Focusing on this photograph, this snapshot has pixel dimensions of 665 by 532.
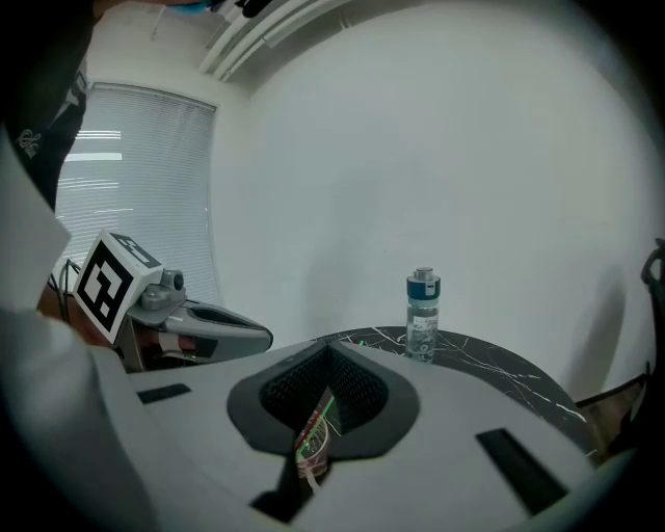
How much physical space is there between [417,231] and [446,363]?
0.460 metres

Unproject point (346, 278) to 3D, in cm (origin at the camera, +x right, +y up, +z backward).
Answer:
(6.9, -6.9, -70.4)

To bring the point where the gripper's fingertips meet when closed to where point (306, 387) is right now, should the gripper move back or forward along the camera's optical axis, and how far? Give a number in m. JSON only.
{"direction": "back", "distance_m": 0.031}

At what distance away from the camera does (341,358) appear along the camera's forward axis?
0.296 ft

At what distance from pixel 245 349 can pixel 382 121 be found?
87.9cm

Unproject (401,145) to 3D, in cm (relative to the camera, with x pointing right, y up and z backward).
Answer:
(28.9, 48.6, -52.5)

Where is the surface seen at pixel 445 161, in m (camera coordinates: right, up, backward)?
(0.436, 0.393, -0.459)

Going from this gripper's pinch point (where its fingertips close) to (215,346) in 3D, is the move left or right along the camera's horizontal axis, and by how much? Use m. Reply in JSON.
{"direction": "left", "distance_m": 0.092}

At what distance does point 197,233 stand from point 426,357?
52.26 inches

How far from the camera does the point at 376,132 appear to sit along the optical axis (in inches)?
21.88

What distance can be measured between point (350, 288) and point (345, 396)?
0.628 metres

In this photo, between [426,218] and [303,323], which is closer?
[426,218]

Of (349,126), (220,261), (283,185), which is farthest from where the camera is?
(220,261)

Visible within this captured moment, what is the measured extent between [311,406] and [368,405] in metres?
0.038

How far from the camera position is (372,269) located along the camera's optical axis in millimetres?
661

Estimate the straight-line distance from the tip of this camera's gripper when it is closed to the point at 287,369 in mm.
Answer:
44

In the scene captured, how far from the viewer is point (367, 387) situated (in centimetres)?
6.6

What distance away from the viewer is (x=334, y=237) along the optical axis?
27.51 inches

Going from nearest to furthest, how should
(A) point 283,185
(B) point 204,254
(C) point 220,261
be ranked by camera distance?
(A) point 283,185 < (B) point 204,254 < (C) point 220,261

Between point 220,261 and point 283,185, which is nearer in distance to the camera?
point 283,185

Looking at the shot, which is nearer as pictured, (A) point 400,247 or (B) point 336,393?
(B) point 336,393

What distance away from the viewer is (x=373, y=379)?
0.208 ft

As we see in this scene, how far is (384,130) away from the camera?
53.9 cm

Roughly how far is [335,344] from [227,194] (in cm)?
125.4

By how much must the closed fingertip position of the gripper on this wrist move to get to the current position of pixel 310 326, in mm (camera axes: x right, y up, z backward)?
(-106, -283, -692)

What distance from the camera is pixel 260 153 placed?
809 millimetres

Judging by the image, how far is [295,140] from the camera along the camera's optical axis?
2.351ft
